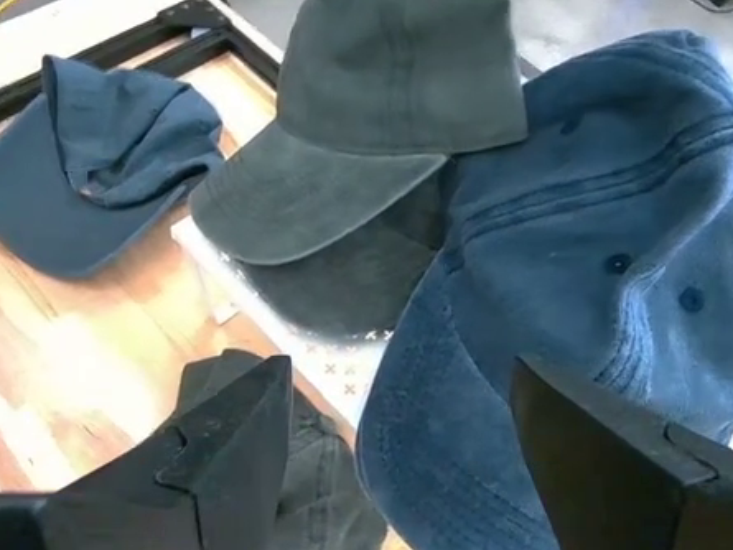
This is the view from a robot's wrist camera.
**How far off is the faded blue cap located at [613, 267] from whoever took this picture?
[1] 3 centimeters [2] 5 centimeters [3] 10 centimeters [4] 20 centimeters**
[4] 20 centimeters

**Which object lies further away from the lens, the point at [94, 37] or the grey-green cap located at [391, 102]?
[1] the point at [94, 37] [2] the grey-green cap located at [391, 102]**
[1] the point at [94, 37]

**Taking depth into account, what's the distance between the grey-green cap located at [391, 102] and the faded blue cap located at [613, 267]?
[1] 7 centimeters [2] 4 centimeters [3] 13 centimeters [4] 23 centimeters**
[3] 13 centimeters

